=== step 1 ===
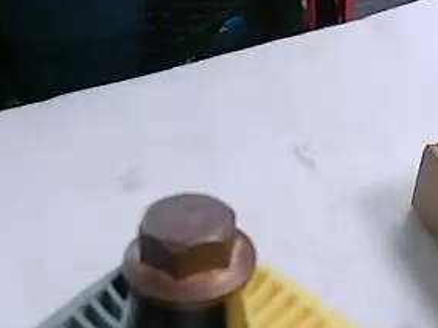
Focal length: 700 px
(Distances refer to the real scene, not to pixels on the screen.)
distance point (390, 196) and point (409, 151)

Taking depth into account, point (390, 196) and point (409, 151) are 1.8 inches apart.

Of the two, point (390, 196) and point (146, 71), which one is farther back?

As for point (390, 196) and point (146, 71), the farther away is point (146, 71).

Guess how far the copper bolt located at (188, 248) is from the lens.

Along the camera's viewing axis, the copper bolt located at (188, 248) is 4.4 inches out.

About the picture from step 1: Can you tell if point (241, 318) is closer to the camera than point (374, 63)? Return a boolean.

True

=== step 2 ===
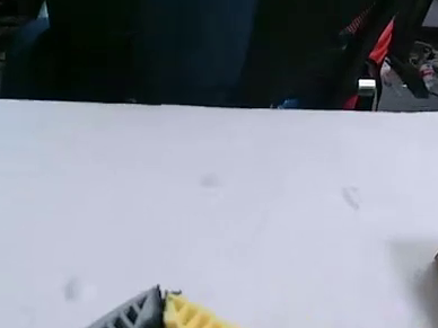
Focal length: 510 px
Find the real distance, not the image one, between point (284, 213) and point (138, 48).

As the crow flies, point (284, 213) to point (138, 48) is 9.1 inches.

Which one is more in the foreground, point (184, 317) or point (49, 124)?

Between point (184, 317) and point (49, 124), the one closer to the camera is point (184, 317).

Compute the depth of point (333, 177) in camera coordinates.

Measured from the camera, point (333, 177) is 17.1 inches away.

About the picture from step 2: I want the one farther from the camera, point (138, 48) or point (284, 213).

From the camera's viewpoint, the farther of point (138, 48) and point (284, 213) is point (138, 48).

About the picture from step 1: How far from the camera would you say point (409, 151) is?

The photo places point (409, 151) at a depth of 18.4 inches.

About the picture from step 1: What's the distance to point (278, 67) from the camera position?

Point (278, 67) is at a depth of 21.3 inches.

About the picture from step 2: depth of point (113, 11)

The estimated depth of point (113, 11) from the camera is 20.7 inches.

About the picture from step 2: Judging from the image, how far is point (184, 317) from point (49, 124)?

The direct distance between point (184, 317) and point (49, 124) works out to 14.1 inches.

